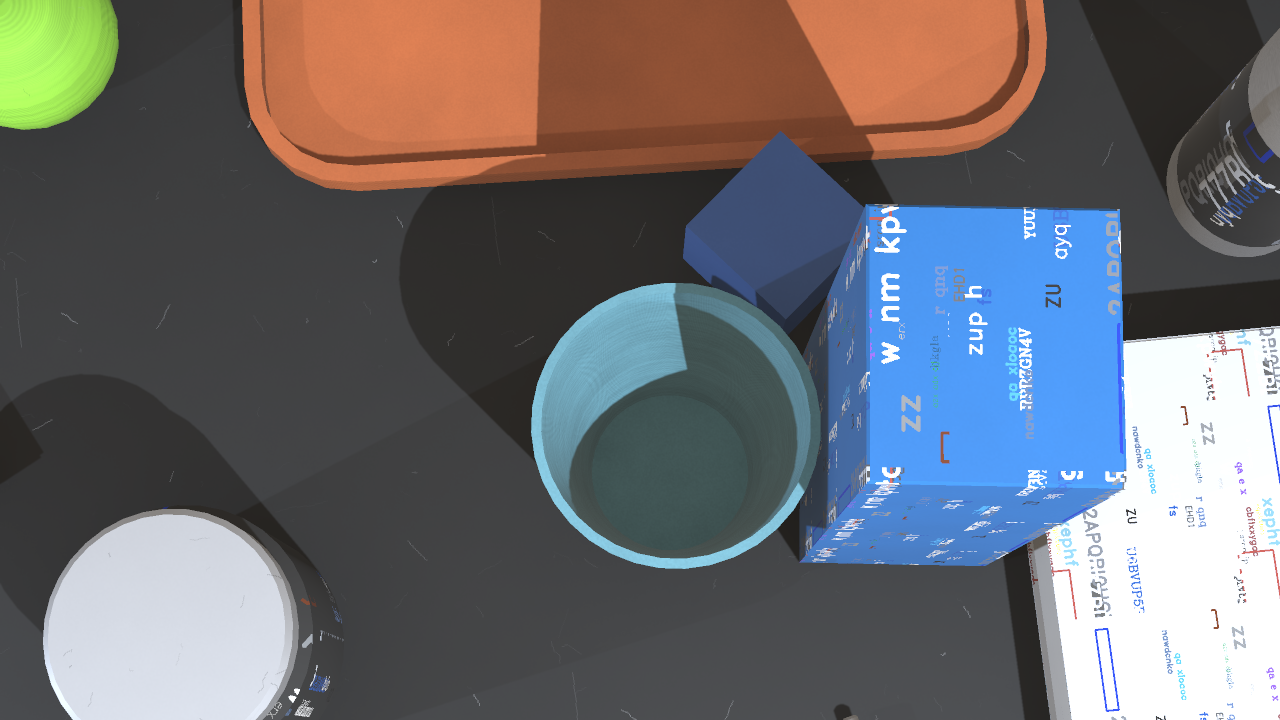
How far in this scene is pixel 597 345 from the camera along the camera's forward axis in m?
0.644

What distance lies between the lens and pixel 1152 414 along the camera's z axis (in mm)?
692

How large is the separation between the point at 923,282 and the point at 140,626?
0.859 ft

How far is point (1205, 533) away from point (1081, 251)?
0.658 feet

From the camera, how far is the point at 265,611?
61.9 cm

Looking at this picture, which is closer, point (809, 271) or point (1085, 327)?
point (1085, 327)

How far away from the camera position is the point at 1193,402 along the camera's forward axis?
2.275ft

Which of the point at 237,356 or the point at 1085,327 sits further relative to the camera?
the point at 237,356

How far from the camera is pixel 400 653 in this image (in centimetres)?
71.1

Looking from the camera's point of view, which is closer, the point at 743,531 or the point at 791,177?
the point at 743,531

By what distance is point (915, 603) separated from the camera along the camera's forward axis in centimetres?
71.5

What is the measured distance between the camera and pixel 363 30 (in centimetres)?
75.1

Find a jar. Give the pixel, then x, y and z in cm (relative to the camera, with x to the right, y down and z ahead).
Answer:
(192, 623), at (-13.4, 7.9, 61.8)

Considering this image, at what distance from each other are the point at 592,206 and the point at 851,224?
0.332 ft

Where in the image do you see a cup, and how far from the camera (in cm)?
(675,425), 72.3 cm

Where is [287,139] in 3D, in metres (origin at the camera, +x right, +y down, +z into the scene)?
(-0.127, -0.079, 0.743)

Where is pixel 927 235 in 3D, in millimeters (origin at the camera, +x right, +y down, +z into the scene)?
(73, -31, 521)

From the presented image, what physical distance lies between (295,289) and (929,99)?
0.238 m

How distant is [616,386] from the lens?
69.4 cm
